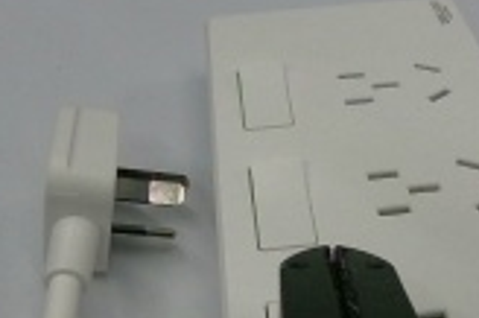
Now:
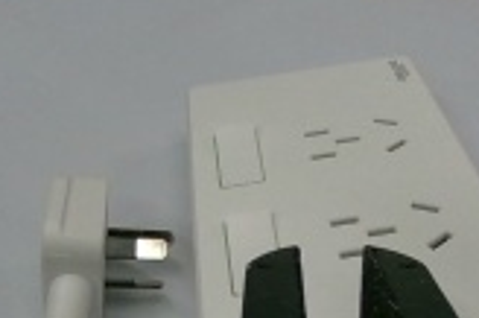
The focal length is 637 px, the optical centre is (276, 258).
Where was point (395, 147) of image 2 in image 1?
[438, 96]
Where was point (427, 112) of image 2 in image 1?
[473, 60]
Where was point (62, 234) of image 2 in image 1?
[69, 171]
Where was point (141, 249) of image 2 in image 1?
[154, 193]
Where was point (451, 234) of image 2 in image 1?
out of view
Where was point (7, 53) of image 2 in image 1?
out of view
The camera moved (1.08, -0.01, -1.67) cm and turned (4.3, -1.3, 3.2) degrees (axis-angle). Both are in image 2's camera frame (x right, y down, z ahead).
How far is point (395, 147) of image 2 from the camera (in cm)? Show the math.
In image 1: (438, 96)
Lens distortion: small
Corrected for the turn = (438, 96) rotated by (-4.3, 1.3, -3.2) degrees = (443, 136)
Disparity in x = 443 - 395 = 48 px
Pixels from centre = 443 - 276 = 167 px
Depth = (focal length * move right - pixels from centre * move ahead) / disparity = (637 * 1.08 - 167 * (-1.67)) / 48 = (687.96 - (-278.89)) / 48 = 966.85 / 48 = 20.1 cm
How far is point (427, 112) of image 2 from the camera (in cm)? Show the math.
In image 1: (473, 60)
Lens distortion: small
Corrected for the turn = (473, 60) rotated by (-4.3, 1.3, -3.2) degrees = (475, 99)
Disparity in x = 475 - 427 = 48 px
Pixels from centre = 475 - 276 = 199 px
Depth = (focal length * move right - pixels from centre * move ahead) / disparity = (637 * 1.08 - 199 * (-1.67)) / 48 = (687.96 - (-332.33)) / 48 = 1020.29 / 48 = 21.3 cm
